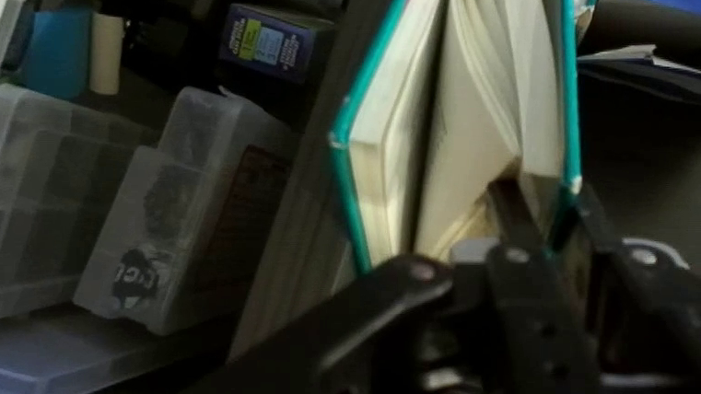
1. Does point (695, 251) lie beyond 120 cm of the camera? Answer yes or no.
No
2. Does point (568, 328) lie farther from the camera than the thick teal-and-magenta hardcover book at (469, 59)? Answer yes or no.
No
